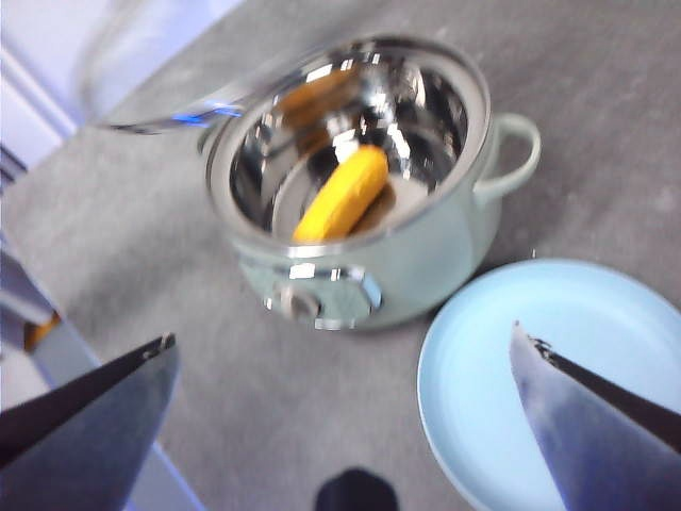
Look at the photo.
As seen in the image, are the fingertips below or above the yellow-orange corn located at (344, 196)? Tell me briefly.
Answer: In the image, the fingertips are below the yellow-orange corn located at (344, 196).
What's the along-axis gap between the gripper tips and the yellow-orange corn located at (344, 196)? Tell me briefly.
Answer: 28.9 cm more.
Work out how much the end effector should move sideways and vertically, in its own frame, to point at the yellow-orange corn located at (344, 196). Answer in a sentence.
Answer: You'd move 0.3 cm to the left and 3.1 cm down.
